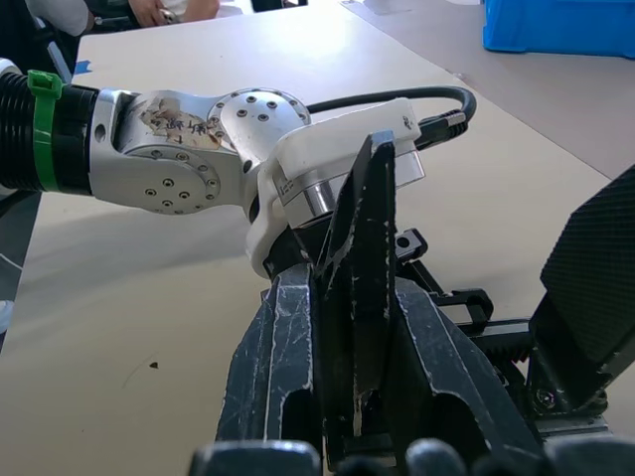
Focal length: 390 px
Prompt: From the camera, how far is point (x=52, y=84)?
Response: 178 mm

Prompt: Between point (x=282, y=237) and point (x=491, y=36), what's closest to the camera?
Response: point (x=282, y=237)

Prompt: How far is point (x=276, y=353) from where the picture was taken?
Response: 62 mm

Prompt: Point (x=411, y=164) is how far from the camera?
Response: 127 mm

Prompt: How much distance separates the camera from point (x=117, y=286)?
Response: 233 mm

